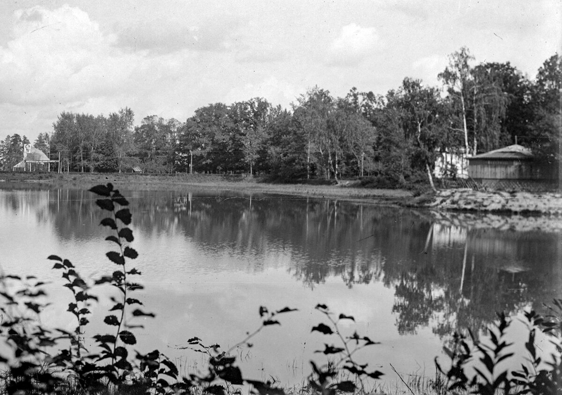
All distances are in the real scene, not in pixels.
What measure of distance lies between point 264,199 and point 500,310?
94.7ft

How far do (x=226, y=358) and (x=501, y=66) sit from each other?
53.9 m

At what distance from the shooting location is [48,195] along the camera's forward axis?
35.3 metres

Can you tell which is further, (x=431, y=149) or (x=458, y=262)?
(x=431, y=149)

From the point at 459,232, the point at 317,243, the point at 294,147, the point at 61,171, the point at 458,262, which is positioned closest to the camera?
the point at 458,262

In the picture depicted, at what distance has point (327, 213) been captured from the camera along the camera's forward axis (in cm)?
2598

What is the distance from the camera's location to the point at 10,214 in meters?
21.6

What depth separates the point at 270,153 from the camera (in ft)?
220

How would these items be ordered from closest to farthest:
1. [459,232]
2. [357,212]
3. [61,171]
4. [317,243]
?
[317,243] < [459,232] < [357,212] < [61,171]

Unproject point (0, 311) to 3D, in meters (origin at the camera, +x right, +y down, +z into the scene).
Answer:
(-3.80, 1.55, 7.18)

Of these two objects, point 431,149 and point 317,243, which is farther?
point 431,149

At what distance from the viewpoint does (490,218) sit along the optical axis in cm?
2389

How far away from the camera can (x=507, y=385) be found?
8.63 feet

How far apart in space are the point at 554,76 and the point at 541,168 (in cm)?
916

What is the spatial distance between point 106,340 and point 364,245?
12.8 meters

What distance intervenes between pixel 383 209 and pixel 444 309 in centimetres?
2035

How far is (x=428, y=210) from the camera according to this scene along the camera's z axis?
91.6 ft

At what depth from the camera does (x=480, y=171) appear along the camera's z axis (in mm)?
35344

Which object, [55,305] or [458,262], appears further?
[458,262]

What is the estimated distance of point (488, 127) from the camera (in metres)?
38.2

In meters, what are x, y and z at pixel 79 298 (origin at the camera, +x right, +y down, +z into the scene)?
(-1.22, 0.61, 3.21)

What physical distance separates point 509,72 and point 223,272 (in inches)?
1857

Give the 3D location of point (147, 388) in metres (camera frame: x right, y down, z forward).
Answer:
(-0.86, 1.24, 3.44)
